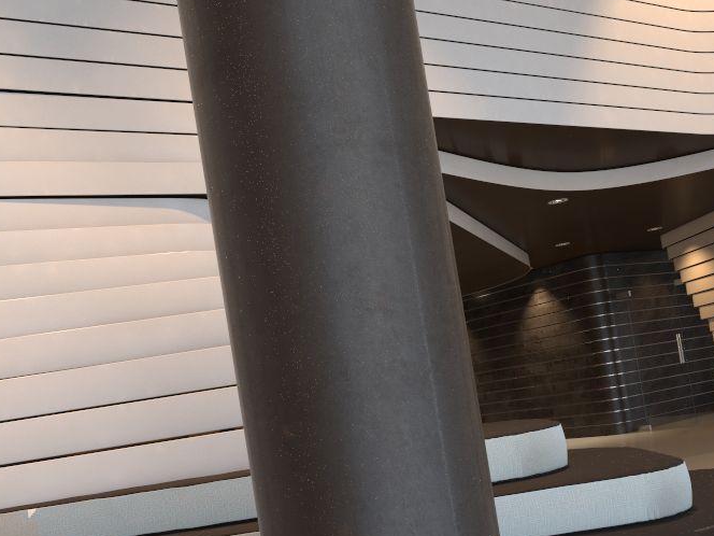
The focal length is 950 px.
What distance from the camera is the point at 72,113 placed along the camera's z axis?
4.97 metres

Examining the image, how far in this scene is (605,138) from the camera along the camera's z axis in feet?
25.6

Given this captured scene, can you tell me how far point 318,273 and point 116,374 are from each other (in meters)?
2.85

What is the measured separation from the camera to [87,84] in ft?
16.5

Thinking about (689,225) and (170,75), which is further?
(689,225)

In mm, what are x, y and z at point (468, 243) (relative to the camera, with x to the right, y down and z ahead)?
(1152, -244, 9875)

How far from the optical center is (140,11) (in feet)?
17.4

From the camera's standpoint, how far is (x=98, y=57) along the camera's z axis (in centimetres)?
511

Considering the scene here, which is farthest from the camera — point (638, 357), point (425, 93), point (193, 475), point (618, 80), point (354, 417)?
point (638, 357)

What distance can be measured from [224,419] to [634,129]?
4.96 m

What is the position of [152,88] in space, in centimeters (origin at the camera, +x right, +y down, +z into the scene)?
(-110, -95, 525)

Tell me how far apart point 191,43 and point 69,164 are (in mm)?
3549

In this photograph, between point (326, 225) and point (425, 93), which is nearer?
point (326, 225)

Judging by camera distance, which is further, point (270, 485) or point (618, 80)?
point (618, 80)

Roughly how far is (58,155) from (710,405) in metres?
10.5

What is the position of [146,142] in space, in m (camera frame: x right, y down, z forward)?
(-1.12, -0.66, 5.17)

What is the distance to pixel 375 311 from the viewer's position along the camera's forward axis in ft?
4.41

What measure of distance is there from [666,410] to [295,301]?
1307cm

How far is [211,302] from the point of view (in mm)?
4457

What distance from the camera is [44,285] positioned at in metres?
4.43

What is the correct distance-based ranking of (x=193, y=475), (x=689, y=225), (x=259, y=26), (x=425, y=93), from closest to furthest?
(x=259, y=26)
(x=425, y=93)
(x=193, y=475)
(x=689, y=225)

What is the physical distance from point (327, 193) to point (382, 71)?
0.20m

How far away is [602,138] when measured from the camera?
25.6 feet
